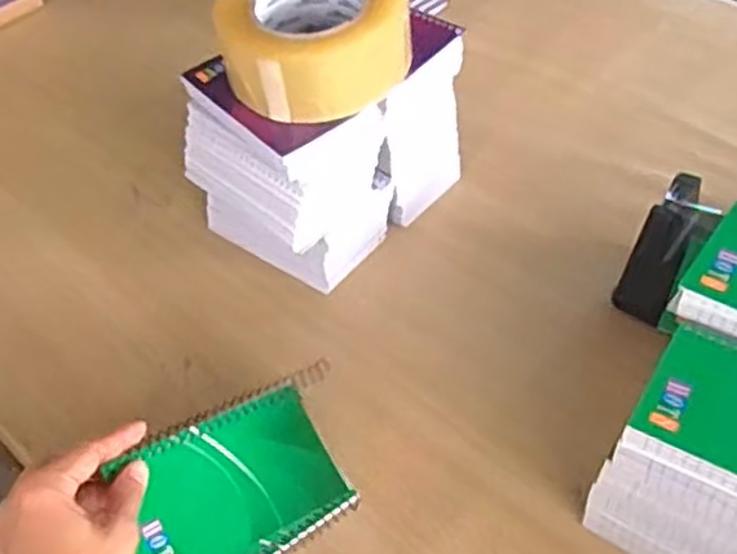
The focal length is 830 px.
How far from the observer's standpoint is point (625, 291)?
60.8 cm

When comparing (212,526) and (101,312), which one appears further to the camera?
(101,312)

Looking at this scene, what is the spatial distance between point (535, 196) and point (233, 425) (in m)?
0.352

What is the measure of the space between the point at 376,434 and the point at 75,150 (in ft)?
1.421

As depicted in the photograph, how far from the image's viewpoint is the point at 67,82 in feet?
2.874

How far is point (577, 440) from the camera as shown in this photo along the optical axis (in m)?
0.549

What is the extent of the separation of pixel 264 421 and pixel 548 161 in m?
0.390

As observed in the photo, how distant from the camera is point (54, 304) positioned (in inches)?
26.07

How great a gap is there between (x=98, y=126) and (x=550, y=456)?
54.2 centimetres

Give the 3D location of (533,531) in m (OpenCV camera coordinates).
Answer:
(0.101, 0.157, 0.507)

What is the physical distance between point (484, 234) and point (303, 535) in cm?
30.4

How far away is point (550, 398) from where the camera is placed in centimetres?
57.6

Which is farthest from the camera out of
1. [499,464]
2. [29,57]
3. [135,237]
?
[29,57]

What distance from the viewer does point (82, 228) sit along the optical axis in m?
0.714

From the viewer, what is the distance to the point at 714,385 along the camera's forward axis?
0.422 meters

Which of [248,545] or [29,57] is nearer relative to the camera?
[248,545]

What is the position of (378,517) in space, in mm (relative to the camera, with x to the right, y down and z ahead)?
(5, 151, 513)

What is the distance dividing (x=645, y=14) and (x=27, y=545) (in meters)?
0.802

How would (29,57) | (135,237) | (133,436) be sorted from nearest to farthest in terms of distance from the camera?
1. (133,436)
2. (135,237)
3. (29,57)

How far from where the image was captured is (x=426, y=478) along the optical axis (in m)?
0.537

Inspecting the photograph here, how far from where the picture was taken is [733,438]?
0.400 m

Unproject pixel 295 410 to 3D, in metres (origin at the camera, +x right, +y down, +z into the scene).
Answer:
(-0.048, 0.087, 0.526)

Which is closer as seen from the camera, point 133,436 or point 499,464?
point 133,436
